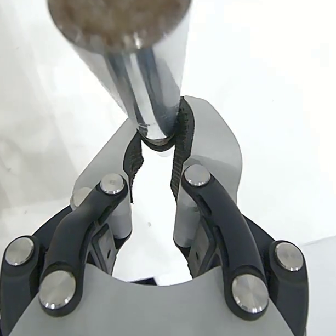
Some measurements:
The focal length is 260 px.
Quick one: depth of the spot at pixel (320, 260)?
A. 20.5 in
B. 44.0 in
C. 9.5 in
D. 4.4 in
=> B. 44.0 in
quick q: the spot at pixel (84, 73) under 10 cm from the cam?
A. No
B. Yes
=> A. No
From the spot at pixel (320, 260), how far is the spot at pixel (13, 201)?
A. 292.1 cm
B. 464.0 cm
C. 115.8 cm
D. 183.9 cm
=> C. 115.8 cm
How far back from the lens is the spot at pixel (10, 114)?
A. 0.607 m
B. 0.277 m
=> B. 0.277 m
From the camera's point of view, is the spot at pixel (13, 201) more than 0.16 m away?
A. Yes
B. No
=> A. Yes
